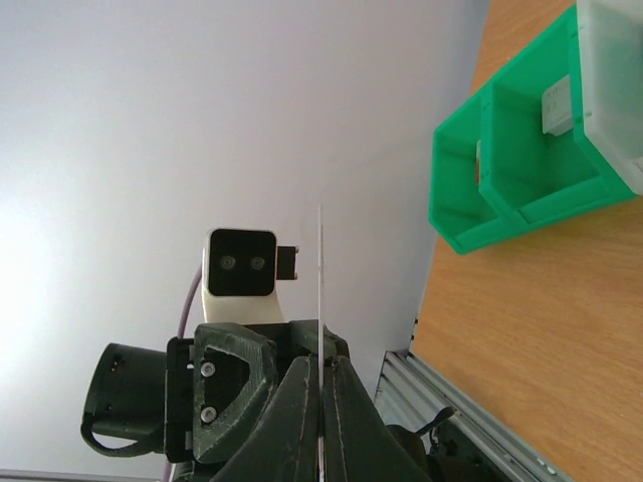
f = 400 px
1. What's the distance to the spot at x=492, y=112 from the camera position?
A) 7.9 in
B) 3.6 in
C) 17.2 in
C) 17.2 in
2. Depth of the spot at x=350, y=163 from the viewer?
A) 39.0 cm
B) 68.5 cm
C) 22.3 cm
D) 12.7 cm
B) 68.5 cm
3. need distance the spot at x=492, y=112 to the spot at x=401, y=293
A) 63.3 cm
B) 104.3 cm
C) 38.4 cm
C) 38.4 cm
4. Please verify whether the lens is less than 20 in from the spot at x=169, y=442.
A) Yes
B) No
A) Yes
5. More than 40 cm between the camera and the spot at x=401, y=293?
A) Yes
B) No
A) Yes
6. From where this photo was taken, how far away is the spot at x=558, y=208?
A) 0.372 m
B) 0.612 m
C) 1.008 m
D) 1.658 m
A) 0.372 m
